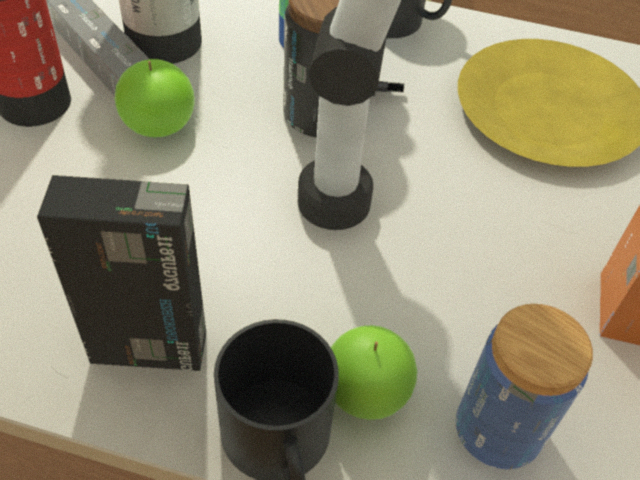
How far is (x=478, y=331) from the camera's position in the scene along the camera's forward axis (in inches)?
26.44

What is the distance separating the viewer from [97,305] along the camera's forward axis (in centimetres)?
56.3

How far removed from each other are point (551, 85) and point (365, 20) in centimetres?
39.5

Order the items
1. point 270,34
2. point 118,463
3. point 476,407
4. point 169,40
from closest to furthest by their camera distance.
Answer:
point 476,407
point 118,463
point 169,40
point 270,34

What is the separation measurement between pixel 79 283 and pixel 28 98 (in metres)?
0.315

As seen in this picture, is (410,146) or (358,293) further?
(410,146)

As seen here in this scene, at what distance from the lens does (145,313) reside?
0.568m

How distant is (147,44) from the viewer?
0.855 meters

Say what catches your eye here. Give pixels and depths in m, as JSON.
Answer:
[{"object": "box", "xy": [95, 39], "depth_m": 0.838}, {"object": "jar", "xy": [523, 385], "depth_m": 0.499}]

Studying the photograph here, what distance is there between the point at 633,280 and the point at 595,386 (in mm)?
98

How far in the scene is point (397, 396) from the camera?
57.4cm

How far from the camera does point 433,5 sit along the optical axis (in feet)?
3.204

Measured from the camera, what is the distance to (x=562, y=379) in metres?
0.493

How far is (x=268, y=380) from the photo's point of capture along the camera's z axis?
62.5cm

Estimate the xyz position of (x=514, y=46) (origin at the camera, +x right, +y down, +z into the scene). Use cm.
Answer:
(22.9, -22.8, 90.5)

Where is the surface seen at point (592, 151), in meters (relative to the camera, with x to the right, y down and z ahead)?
(0.286, -0.093, 0.806)

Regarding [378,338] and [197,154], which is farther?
[197,154]

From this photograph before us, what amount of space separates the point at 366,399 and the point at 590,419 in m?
0.195
